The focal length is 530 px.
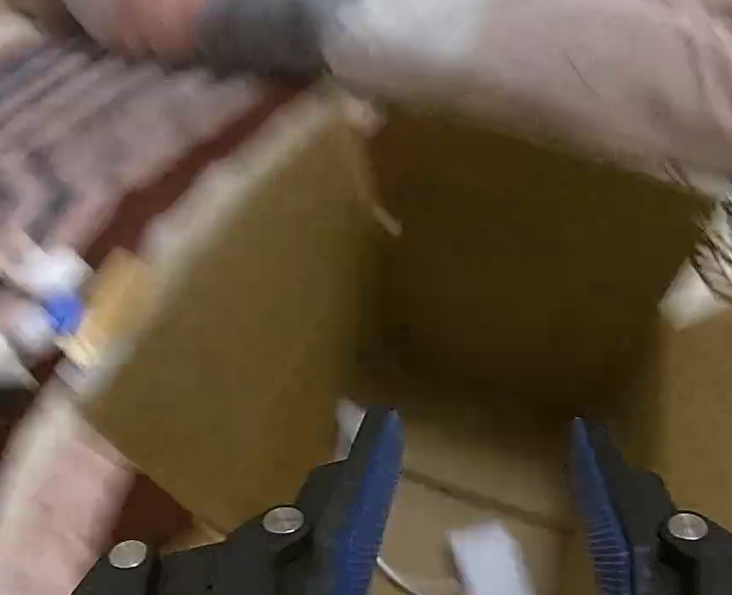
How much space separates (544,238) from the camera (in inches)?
7.97

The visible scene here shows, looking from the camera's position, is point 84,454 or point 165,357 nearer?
point 165,357

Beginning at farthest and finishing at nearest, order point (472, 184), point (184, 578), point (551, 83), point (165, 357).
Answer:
point (551, 83), point (472, 184), point (165, 357), point (184, 578)

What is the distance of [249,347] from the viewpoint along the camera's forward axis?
0.174 meters

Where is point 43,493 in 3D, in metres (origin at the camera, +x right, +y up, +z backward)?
(-0.198, -0.112, -0.257)

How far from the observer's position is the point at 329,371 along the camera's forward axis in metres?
0.244

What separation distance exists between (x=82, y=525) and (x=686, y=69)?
26.56 inches

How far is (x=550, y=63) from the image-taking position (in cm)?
50.2

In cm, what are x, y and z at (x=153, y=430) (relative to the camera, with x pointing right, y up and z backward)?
(-6.0, -3.6, -13.5)

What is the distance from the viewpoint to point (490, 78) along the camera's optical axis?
0.518 m

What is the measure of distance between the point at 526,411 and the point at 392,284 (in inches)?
4.36

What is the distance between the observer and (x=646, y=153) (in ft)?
1.747

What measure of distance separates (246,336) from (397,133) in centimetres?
9.4

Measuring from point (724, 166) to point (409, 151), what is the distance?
0.525 m

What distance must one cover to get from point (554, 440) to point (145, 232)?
13.10 inches

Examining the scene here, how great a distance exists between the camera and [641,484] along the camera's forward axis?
80 millimetres

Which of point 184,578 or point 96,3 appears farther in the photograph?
point 96,3

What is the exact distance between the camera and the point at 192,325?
0.478 ft

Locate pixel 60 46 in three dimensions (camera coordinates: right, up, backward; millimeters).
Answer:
(-507, 380, -670)

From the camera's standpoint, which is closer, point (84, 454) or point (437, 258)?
point (437, 258)

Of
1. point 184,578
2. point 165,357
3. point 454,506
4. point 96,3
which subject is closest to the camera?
point 184,578

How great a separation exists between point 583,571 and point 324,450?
137mm

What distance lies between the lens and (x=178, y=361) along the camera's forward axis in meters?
0.142
